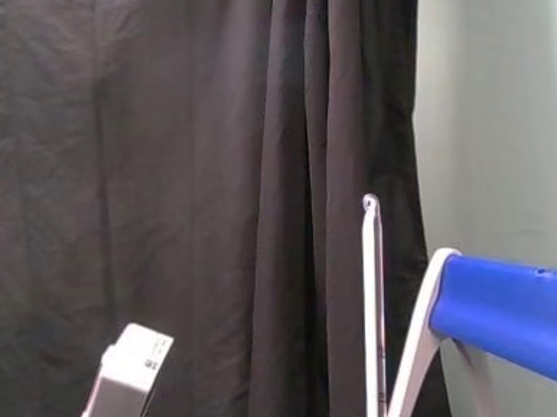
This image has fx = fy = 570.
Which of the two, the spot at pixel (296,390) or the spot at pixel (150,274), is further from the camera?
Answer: Seen from the camera, of the spot at pixel (296,390) and the spot at pixel (150,274) the further one is the spot at pixel (150,274).
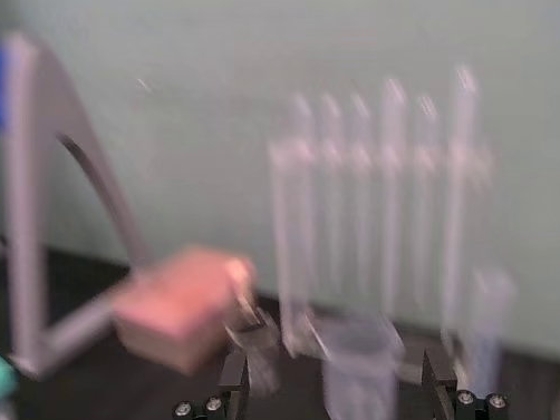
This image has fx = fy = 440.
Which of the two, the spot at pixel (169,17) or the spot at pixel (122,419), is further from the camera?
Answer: Seen from the camera, of the spot at pixel (169,17) and the spot at pixel (122,419) the further one is the spot at pixel (169,17).
